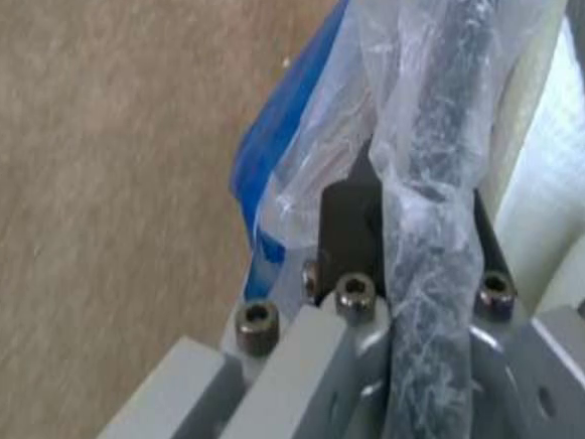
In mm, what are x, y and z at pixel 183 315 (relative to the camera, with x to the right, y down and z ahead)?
(-83, 55, 400)

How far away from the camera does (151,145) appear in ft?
1.44

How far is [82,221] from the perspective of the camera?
41.9 centimetres

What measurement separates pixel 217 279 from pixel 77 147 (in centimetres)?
15.1

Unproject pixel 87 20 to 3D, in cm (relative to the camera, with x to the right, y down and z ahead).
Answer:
(-19.0, -14.0, 47.3)

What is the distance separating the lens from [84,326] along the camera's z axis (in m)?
0.40

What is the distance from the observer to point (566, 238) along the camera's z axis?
0.14m

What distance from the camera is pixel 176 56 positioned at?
0.47 meters

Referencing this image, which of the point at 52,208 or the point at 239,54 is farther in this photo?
the point at 239,54

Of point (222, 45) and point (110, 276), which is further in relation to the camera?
point (222, 45)

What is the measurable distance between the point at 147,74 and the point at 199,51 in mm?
49

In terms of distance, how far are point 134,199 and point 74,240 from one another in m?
0.05

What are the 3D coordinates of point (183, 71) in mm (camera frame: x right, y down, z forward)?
(-98, -103, 461)

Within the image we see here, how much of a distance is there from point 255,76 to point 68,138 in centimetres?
16.4

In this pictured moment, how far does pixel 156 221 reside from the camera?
42.1 cm

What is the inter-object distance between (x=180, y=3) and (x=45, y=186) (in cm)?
17.4

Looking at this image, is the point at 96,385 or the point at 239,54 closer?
the point at 96,385

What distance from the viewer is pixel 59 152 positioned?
43.6cm

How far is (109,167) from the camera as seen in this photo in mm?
433

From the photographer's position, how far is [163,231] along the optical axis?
1.374 ft

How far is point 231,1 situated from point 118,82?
0.12m
